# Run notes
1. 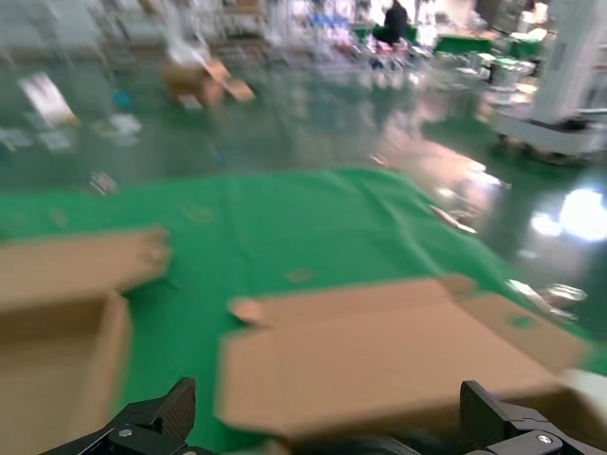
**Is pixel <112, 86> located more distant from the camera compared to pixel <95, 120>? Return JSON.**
{"estimate": true}

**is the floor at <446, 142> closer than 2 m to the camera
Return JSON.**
{"estimate": false}

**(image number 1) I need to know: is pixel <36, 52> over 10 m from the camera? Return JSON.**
{"estimate": false}

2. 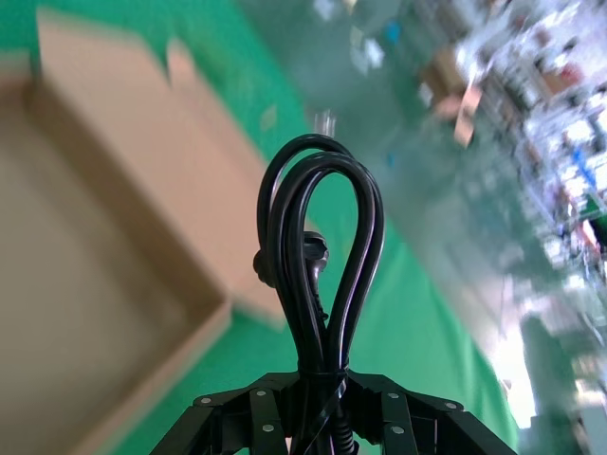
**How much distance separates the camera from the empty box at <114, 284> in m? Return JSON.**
{"estimate_m": 0.29}

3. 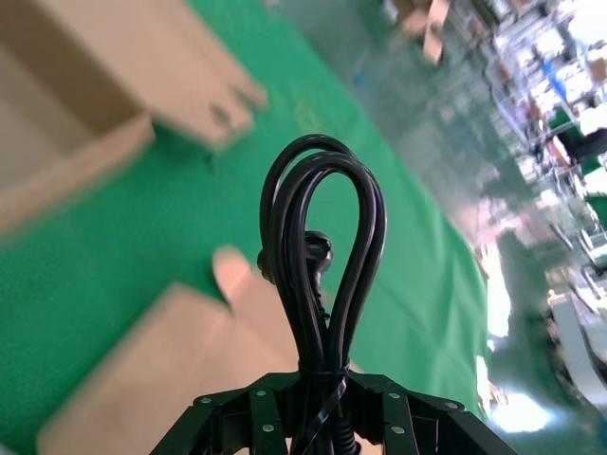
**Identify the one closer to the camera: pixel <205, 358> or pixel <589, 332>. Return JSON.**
{"estimate": "pixel <205, 358>"}

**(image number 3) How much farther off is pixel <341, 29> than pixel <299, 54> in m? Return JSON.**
{"estimate_m": 2.26}

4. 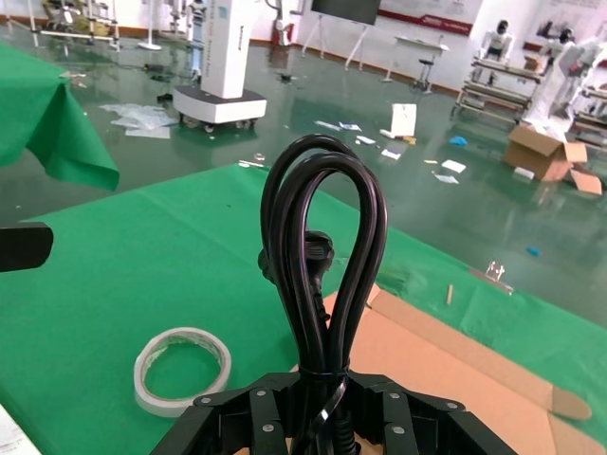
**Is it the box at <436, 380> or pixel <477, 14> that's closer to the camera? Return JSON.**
{"estimate": "box at <436, 380>"}

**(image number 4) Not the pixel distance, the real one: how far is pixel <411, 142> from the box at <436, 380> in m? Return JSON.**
{"estimate_m": 3.83}

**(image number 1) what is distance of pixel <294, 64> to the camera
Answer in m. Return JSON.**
{"estimate_m": 6.31}

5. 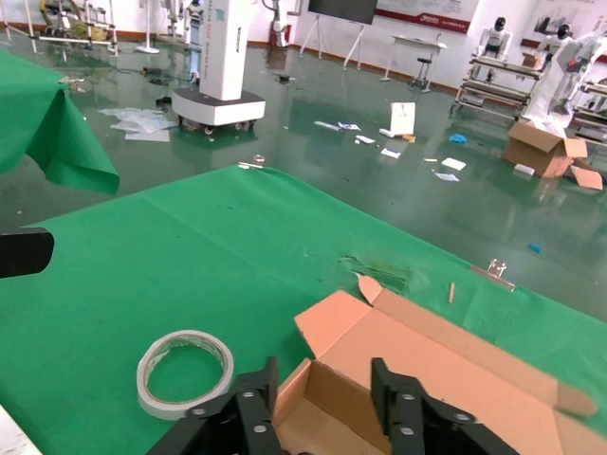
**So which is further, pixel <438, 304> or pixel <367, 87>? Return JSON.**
{"estimate": "pixel <367, 87>"}

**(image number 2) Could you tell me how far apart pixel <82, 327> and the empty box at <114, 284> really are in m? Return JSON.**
{"estimate_m": 0.04}

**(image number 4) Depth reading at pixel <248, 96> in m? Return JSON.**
{"estimate_m": 3.13}

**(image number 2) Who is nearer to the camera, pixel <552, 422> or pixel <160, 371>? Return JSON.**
{"estimate": "pixel <160, 371>"}

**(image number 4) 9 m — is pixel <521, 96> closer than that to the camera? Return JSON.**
{"estimate": true}

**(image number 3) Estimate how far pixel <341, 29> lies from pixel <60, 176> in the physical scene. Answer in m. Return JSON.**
{"estimate_m": 3.05}

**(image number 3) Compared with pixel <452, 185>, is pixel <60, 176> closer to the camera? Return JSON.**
{"estimate": true}

